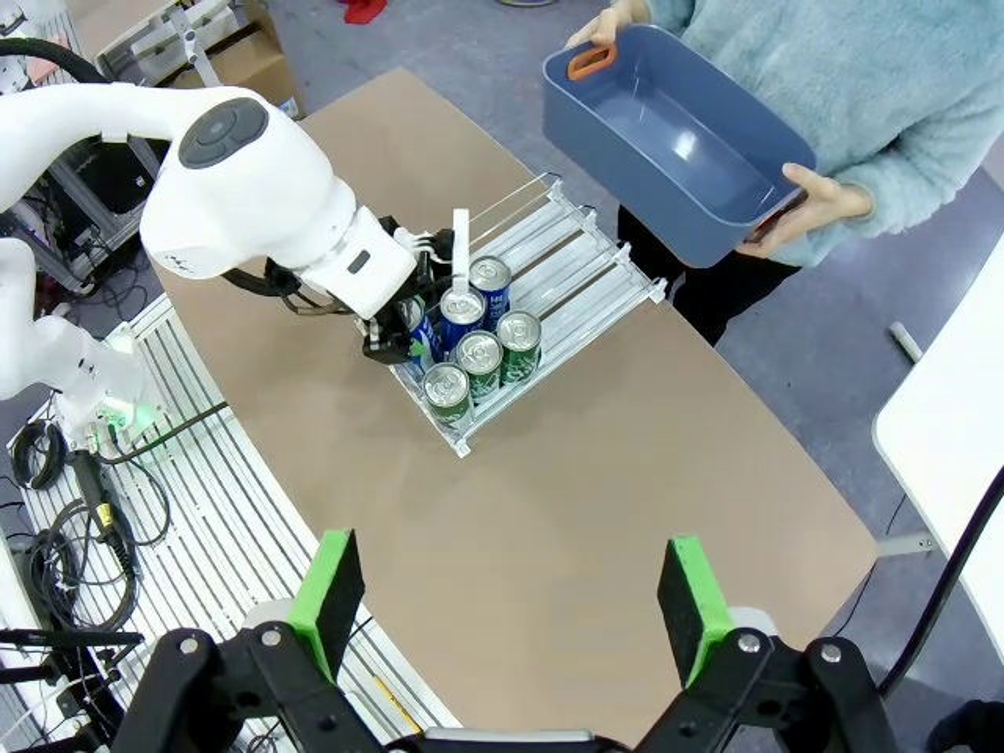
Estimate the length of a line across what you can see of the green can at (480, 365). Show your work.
Physical size ~ 4.4 cm
Endpoints: (465, 372), (501, 356)
Size in pixels = sqrt((501 - 465)**2 + (372 - 356)**2) = 39 px
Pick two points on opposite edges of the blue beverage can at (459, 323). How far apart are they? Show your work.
Physical size ~ 4.6 cm
Endpoints: (441, 323), (480, 323)
Size in pixels = 480 - 441 = 39 px
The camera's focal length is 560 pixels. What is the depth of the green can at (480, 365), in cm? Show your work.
Distance from the camera = focal length * physical size / size in pixels = 560 * 4.4 / 39 = 63.2 cm
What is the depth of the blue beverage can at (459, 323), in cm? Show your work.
Distance from the camera = focal length * physical size / size in pixels = 560 * 4.6 / 39 = 66.1 cm
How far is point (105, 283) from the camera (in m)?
1.776
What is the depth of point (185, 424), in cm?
84.1
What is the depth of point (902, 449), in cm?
73.6
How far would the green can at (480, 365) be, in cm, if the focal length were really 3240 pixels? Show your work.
Distance from the camera = focal length * physical size / size in pixels = 3240 * 4.4 / 39 = 365.5 cm
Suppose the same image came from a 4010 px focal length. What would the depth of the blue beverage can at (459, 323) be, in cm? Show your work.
Distance from the camera = focal length * physical size / size in pixels = 4010 * 4.6 / 39 = 473.0 cm
